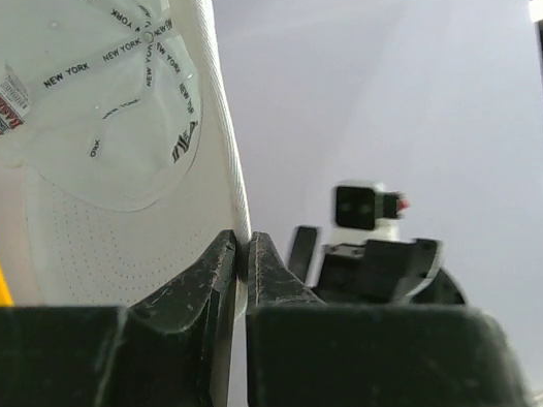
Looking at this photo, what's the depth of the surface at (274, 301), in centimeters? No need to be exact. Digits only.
8
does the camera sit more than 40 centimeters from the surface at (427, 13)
Yes.
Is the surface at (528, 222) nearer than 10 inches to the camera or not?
No.
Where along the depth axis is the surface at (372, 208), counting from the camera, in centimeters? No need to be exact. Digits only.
36
